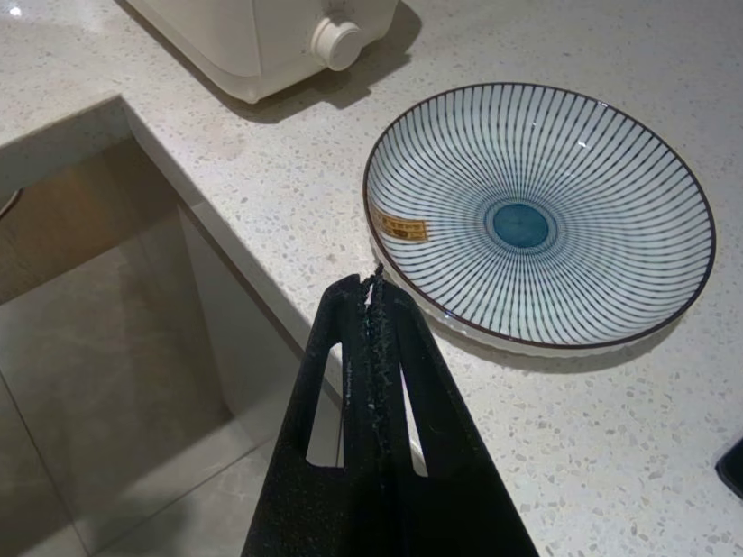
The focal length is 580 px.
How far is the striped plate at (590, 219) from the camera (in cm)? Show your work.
Physical size ≈ 18.3 cm
Endpoints: (368, 219), (711, 219)
Size in the image = 711 - 368 = 343 px
Distance = focal length · physical size / size in the image = 580 · 18.3 / 343 = 30.9 cm
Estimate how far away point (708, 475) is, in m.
0.271
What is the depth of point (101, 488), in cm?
112.6
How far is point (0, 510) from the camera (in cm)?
110.6
